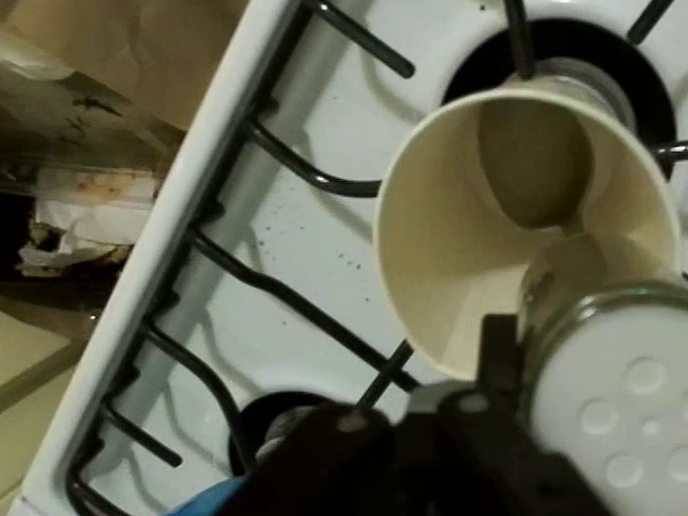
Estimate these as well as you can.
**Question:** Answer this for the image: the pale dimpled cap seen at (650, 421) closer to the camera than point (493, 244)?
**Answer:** yes

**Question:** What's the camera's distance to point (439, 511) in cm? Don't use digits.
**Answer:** twelve centimetres

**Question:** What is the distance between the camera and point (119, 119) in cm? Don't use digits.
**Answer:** sixty-two centimetres

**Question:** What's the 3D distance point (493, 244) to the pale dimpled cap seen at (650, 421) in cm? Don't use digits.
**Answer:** sixteen centimetres

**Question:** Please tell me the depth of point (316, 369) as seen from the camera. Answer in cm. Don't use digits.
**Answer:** forty-one centimetres

